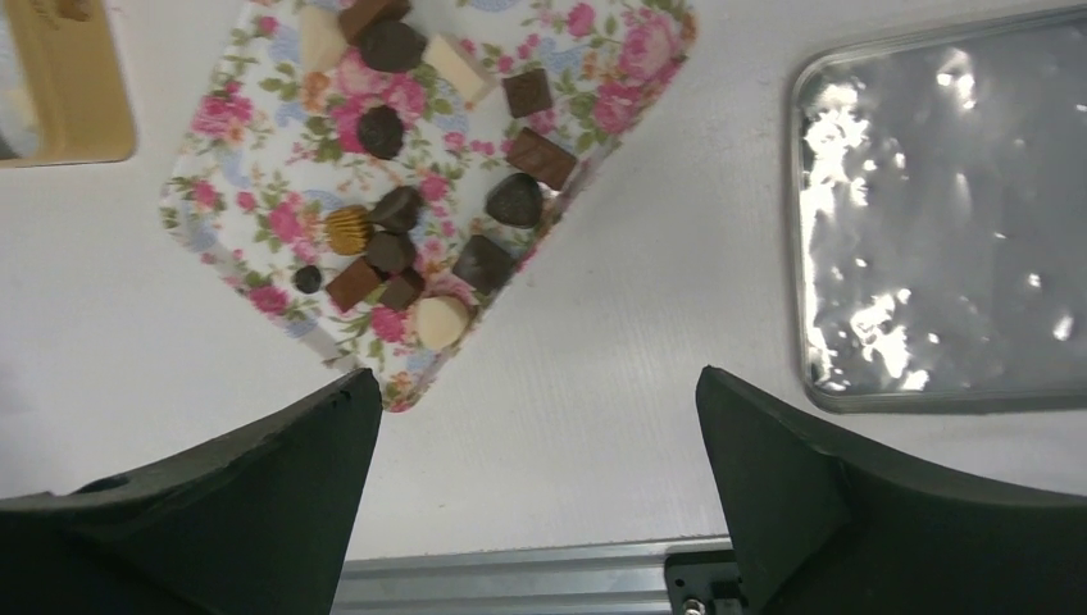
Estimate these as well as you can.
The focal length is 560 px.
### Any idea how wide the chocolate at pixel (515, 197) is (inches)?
1.2

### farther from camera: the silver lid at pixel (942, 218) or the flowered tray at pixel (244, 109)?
flowered tray

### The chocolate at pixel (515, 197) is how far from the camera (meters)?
0.301

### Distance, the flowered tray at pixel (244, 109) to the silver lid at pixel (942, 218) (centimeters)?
39.5

